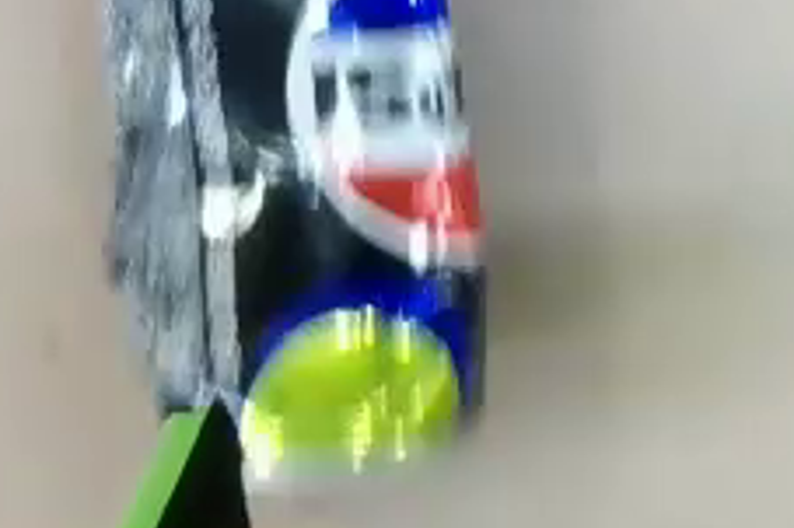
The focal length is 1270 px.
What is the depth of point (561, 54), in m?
0.215
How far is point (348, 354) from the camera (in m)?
0.175
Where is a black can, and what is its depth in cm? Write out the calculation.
Position in the image: (292, 215)
Endpoints: (112, 69), (454, 43)
Size in pixels = sqrt((454 - 112)^2 + (69 - 43)^2) = 343 px
Actual size ≈ 4.9 cm
Distance from the camera = focal length * actual size / size in pixels = 1270 * 4.9 / 343 = 18.1 cm
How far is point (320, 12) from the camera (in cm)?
16.8
